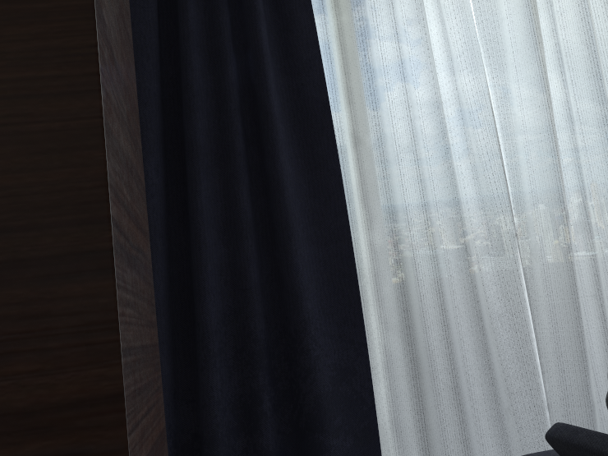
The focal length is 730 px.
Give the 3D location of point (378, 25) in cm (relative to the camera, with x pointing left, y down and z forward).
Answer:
(-28, -76, 267)

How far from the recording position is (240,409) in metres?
2.33

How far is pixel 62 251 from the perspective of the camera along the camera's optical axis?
73 centimetres

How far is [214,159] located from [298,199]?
311 millimetres

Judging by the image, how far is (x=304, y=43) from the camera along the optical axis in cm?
251

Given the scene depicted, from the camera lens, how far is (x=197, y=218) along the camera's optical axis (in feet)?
7.66

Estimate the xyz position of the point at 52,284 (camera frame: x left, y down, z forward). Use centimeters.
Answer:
(25, 6, 72)

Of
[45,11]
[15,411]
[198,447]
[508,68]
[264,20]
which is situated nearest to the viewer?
[15,411]

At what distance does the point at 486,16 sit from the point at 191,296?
1.50 m

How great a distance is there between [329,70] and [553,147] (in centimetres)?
84

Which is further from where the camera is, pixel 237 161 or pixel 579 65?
pixel 579 65

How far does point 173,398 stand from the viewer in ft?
7.58

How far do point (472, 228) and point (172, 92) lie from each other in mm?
1160

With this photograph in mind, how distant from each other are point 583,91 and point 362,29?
2.86 feet

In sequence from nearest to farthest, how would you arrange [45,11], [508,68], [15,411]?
[15,411] → [45,11] → [508,68]

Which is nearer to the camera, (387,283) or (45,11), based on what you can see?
(45,11)

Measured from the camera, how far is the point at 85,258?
727 mm

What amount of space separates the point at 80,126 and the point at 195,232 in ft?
5.23

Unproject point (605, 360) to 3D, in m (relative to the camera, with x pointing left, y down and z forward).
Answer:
(-1.04, 0.45, 2.54)

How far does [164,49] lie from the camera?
2.51 m

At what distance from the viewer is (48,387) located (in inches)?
27.8

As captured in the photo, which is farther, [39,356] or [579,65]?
[579,65]

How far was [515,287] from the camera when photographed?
254cm
